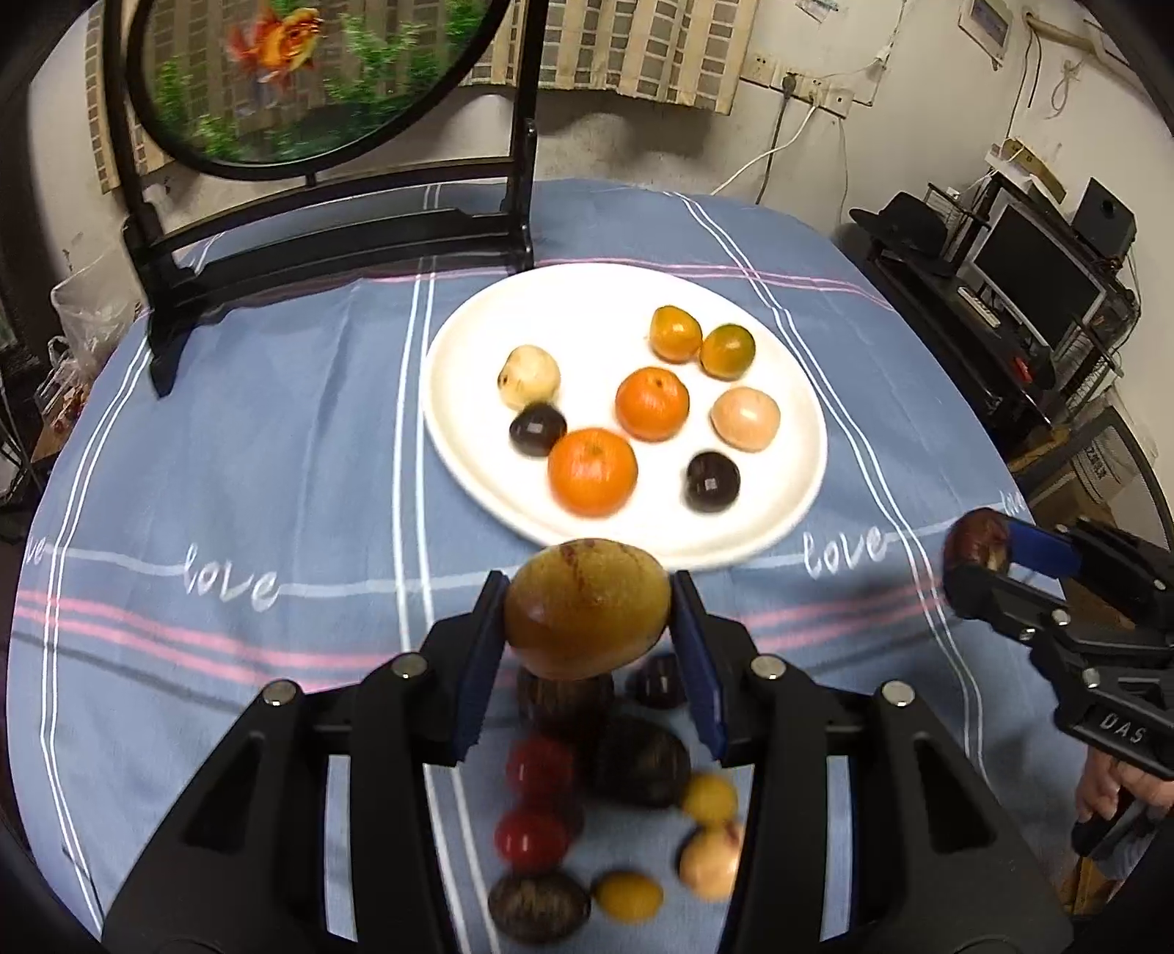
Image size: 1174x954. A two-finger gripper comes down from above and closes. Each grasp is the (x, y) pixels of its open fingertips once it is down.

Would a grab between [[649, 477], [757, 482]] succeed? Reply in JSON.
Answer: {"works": true}

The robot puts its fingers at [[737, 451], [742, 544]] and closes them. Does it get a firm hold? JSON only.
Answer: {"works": false, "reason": "slips"}

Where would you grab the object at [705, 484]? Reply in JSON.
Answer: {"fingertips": [[668, 463], [746, 516]]}

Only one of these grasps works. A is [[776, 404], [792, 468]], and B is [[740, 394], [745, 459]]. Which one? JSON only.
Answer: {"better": "B", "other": "slips"}

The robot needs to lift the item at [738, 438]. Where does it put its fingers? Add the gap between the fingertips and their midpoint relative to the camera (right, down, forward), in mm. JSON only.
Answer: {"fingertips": [[702, 419], [781, 437]], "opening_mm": 56, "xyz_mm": [101, -24, 276]}

